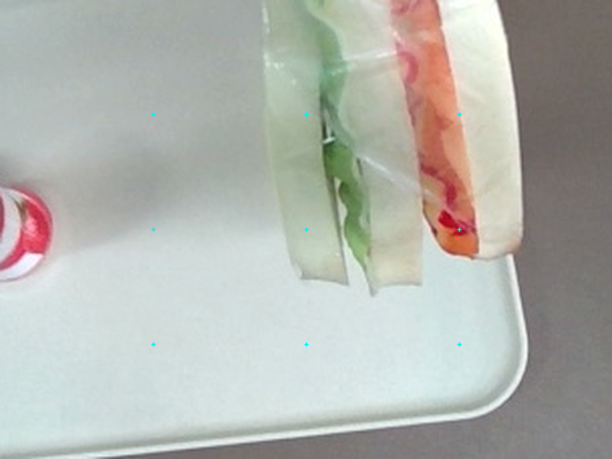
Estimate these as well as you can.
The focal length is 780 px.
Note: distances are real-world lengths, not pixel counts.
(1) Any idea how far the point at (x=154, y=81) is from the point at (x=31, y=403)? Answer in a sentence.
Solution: The point at (x=154, y=81) and the point at (x=31, y=403) are 18 cm apart.
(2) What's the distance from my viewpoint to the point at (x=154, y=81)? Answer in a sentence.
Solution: From where the picture was taken, the point at (x=154, y=81) is about 41 cm away.
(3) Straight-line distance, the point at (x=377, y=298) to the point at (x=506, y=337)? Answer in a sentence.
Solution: The point at (x=506, y=337) lies at a distance from the point at (x=377, y=298) of about 6 cm.
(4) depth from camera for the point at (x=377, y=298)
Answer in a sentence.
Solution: Seen from the camera, the point at (x=377, y=298) lies at a depth of 39 cm.
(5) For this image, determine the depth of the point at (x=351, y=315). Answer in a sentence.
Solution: The point at (x=351, y=315) has a depth from the camera of 39 cm.
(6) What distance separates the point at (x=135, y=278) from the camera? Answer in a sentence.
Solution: The image puts the point at (x=135, y=278) at a depth of 40 cm.
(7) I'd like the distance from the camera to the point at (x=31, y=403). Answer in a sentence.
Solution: The depth of the point at (x=31, y=403) is 40 cm.
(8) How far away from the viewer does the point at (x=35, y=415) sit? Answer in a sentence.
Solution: The point at (x=35, y=415) lies at roughly 40 cm from the camera.
